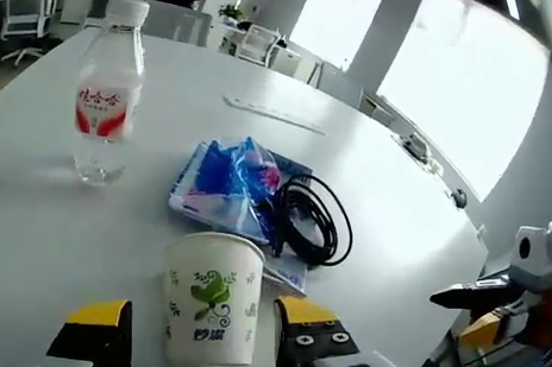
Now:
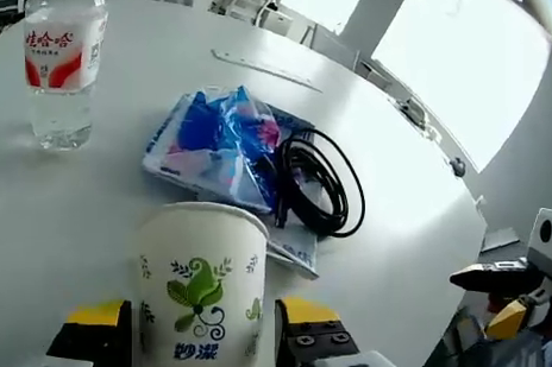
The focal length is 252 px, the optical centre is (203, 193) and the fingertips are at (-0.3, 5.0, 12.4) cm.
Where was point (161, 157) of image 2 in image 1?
[183, 197]
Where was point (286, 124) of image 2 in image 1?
[286, 169]
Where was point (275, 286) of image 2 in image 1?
[270, 302]
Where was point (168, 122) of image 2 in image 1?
[188, 168]
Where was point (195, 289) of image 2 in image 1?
[210, 291]
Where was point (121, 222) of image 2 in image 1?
[146, 246]
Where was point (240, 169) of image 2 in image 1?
[245, 209]
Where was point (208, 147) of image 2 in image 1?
[221, 192]
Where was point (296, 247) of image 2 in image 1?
[289, 272]
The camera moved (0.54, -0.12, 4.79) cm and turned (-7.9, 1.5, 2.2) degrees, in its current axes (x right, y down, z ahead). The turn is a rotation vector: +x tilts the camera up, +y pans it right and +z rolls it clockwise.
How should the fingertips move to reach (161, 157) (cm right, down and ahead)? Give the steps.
Same point in image 1: (183, 197)
Lens distortion: small
Corrected for the turn = (183, 197) rotated by (7.9, -1.5, -2.2) degrees = (176, 163)
Shift in x = 176 - 161 = 15 px
Pixels from centre = 176 - 203 = -27 px
Depth = (focal length * move right - pixels from centre * move ahead) / shift = (252 * 0.54 - (-27) * 4.79) / 15 = (136.08 - (-129.33)) / 15 = 265.41 / 15 = 17.7 cm
Right of the camera = (x - centre x) * depth / focal length = (161 - 203) * 17.7 / 252 = -2.9 cm
Down from the camera = (y - centre y) * depth / focal length = (157 - 193) * 17.7 / 252 = -2.5 cm
From the fingertips = (right, down, depth) - fingertips = (-2.9, -2.5, 17.7) - (-0.3, 5.0, 12.4) = (-2.6, -7.5, 5.3) cm
If I closed now, would that point be between the fingertips? no
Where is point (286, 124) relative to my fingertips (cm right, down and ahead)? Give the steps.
Same point in image 1: (286, 169)
Lens distortion: small
Corrected for the turn = (286, 169) rotated by (7.9, -1.5, -2.2) degrees = (279, 130)
Shift in x = 279 - 286 = -7 px, too small to triangulate
Depth ~ 28.9 cm
Right of the camera ~ 10.1 cm
Down from the camera ~ -8.5 cm
From the fingertips = (right, down, depth) - fingertips = (10.1, -8.5, 28.9) - (-0.3, 5.0, 12.4) = (10.4, -13.5, 16.5) cm
If I closed now, would that point be between the fingertips? no
